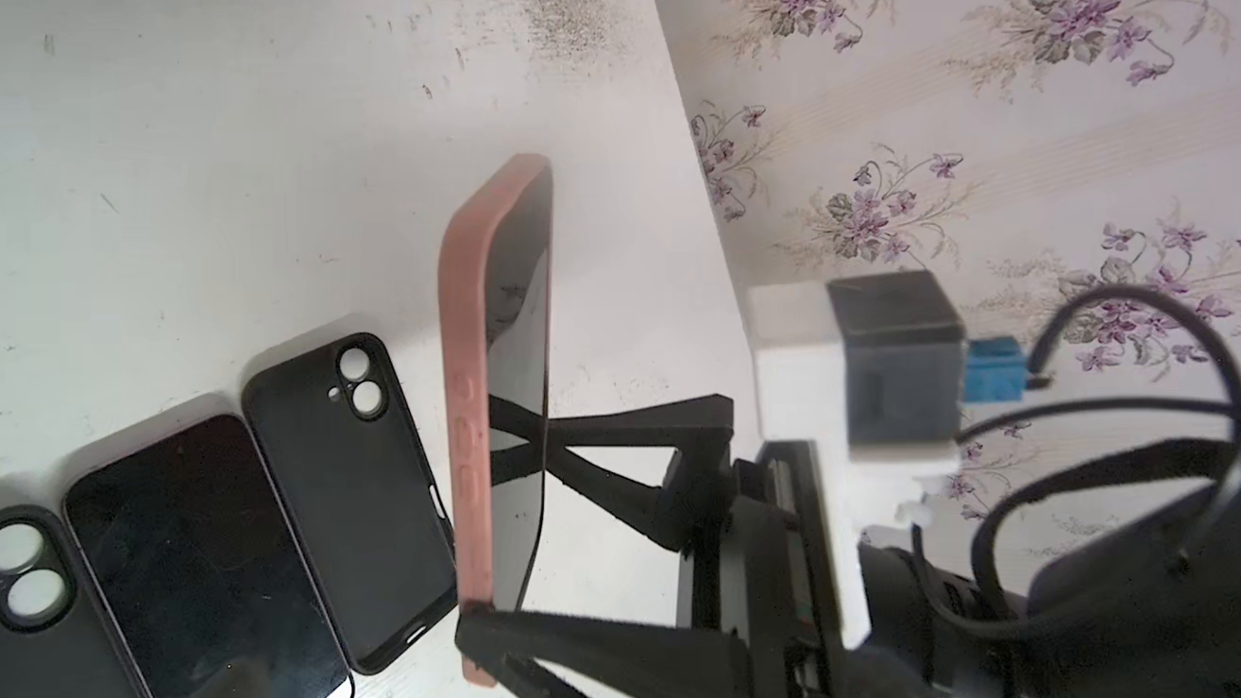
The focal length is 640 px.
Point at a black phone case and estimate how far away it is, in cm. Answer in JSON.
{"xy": [350, 468], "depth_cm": 32.2}
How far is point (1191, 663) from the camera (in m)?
0.14
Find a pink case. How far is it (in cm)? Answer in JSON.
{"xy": [470, 231], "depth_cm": 14.4}
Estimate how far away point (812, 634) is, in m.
0.17
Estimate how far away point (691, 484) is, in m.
0.24
